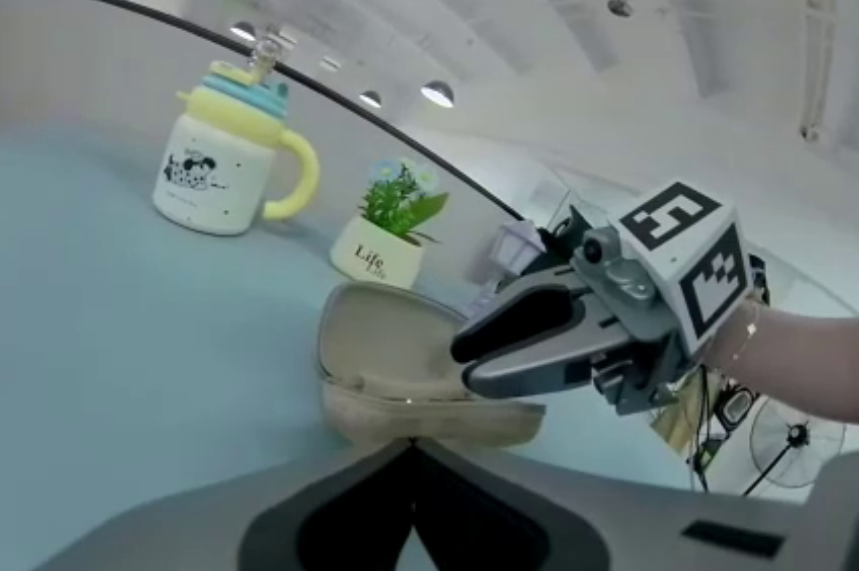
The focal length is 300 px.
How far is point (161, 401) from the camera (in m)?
0.121
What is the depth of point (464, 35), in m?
3.631
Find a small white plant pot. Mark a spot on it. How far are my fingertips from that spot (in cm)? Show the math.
Where the fingertips would meet: at (427, 429), depth ≈ 11.0 cm
Small white plant pot: at (367, 254), depth ≈ 39.1 cm
Ahead = object depth - fingertip depth = 39.1 - 11.0 = 28.1 cm
Right of the fingertips ≈ -5.9 cm
Down from the fingertips ≈ -9.9 cm
Total distance = √(ahead² + right² + down²) = √(28.1² + (-5.9)² + (-9.9)²) = 30.4 cm
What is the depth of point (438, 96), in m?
4.010
